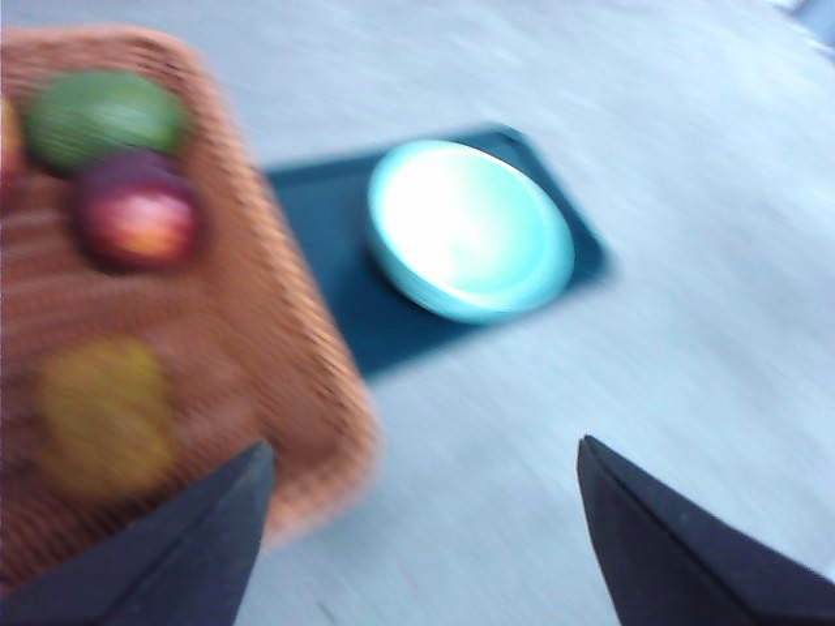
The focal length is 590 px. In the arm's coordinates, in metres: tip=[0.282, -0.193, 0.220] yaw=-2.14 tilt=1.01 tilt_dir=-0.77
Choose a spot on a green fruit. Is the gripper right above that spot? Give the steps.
Green fruit: at (88, 114)
Where the gripper would land: (304, 617)
Offset right in the image ≈ -0.143 m
Offset up in the image ≈ 0.210 m
Image right, in the arm's axes = (cos(yaw), sin(yaw)) = (cos(-2.14), sin(-2.14)) = (-0.539, -0.842)
Image up, in the arm's axes = (-sin(yaw), cos(yaw)) = (0.842, -0.539)
Move = offset right × image right + offset up × image up = -0.143 × (-0.539, -0.842) + 0.210 × (0.842, -0.539) = (0.254, 0.007) m
New position = tip + move = (0.282, -0.193) + (0.254, 0.007) = (0.536, -0.186) m
Length of the move = √(0.254² + 0.007²) = 0.254 m
Lined up (within 0.02 m)? 0.254 ≥ 0.02, so no
